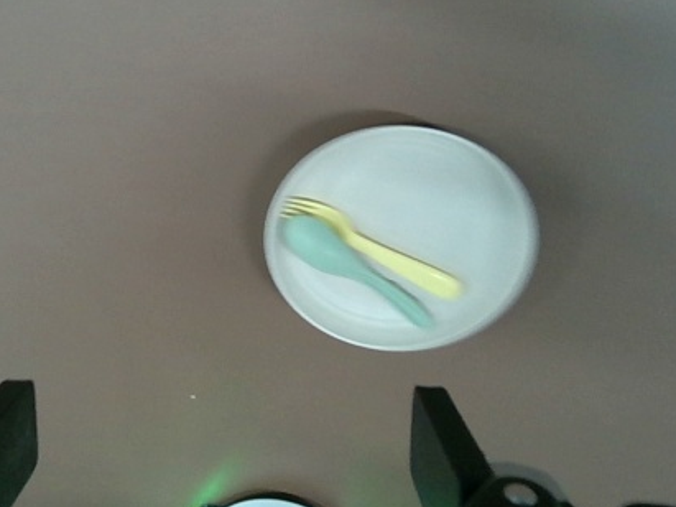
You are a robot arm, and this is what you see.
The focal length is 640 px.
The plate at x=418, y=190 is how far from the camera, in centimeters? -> 49.1 centimeters
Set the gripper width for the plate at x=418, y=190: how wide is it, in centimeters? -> 20.8 centimeters
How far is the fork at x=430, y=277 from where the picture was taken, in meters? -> 0.519 meters
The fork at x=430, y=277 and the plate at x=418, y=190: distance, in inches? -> 3.1 inches
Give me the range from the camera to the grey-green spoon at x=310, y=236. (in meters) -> 0.499 meters
